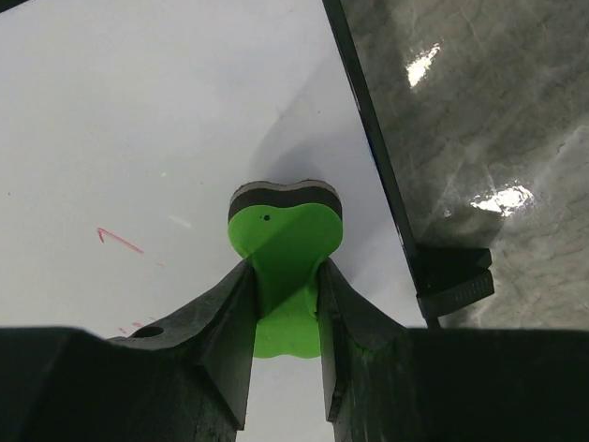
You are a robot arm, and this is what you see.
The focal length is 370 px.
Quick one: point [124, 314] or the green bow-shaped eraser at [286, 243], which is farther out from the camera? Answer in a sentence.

Of the green bow-shaped eraser at [286, 243] and point [124, 314], the one with the larger depth is point [124, 314].

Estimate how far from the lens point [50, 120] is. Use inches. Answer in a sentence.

The camera sees point [50, 120] at a depth of 5.2in.

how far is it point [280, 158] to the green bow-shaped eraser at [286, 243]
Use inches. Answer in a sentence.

Point [280, 158] and the green bow-shaped eraser at [286, 243] are 1.3in apart.

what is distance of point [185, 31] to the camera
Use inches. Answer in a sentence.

The depth of point [185, 31] is 4.8in.

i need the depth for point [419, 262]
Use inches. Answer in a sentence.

The estimated depth of point [419, 262] from the camera is 6.2in.

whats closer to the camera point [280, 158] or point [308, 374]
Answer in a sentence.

Between point [280, 158] and point [308, 374], the one that comes first in depth is point [280, 158].

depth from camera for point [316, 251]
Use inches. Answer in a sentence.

From where the picture was taken, point [316, 251] is about 4.9in away.

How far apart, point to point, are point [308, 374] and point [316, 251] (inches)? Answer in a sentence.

The straight-line distance between point [308, 374] and point [316, 251] is 3.1in.

